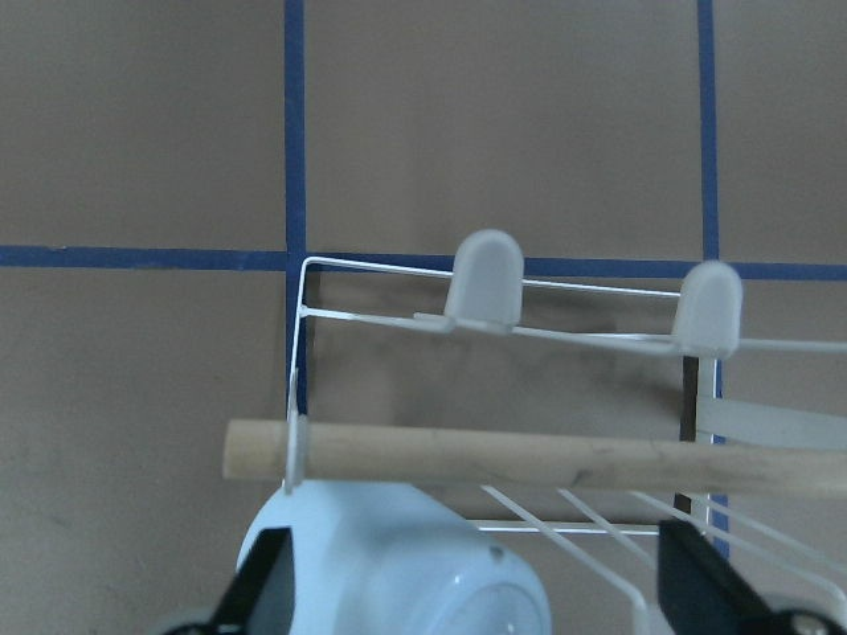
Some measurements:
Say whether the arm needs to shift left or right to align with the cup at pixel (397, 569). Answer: left
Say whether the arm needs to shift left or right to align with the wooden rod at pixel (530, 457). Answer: right
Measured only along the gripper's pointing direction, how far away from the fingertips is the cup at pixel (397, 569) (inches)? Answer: 0.6 in
